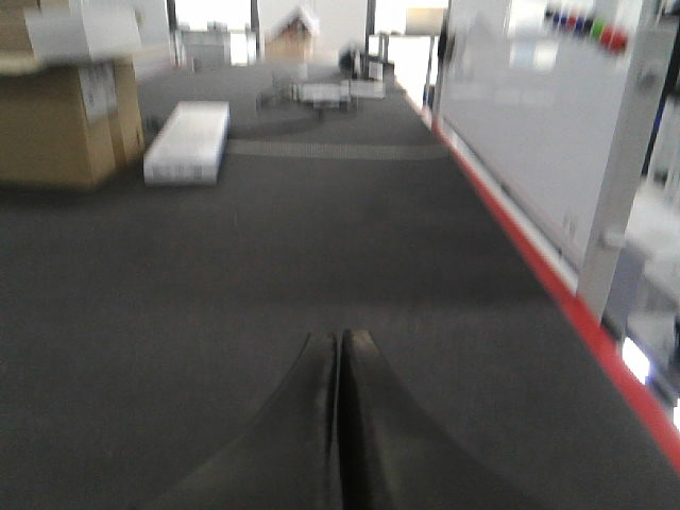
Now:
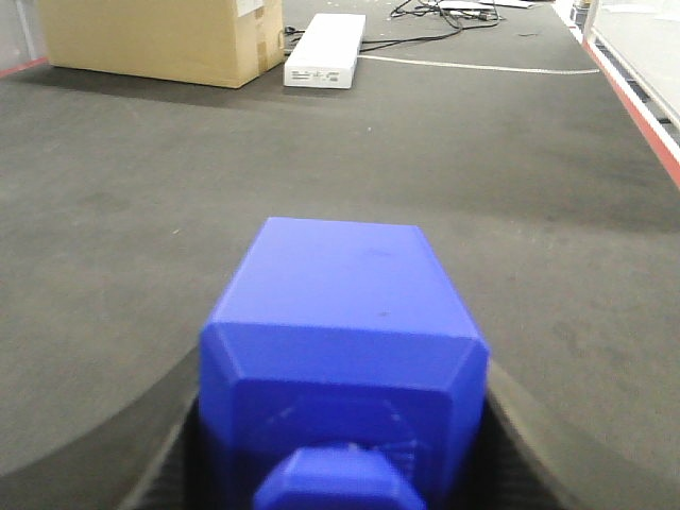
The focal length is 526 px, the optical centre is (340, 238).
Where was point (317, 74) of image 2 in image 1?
[179, 169]
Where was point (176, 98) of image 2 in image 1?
[20, 205]
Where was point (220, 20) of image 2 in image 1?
[67, 122]
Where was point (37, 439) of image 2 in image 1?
out of view
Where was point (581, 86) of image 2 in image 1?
[433, 166]
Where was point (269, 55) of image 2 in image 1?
[127, 153]
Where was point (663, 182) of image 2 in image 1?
[510, 252]
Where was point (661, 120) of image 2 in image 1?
[503, 193]
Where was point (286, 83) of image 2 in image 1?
[146, 181]
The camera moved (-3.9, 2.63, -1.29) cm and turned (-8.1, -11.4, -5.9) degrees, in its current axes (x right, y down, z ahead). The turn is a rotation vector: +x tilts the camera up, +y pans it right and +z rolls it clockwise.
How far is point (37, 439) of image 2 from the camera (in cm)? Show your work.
In image 1: out of view, so can't triangulate
Estimated depth ≈ 37.4 cm
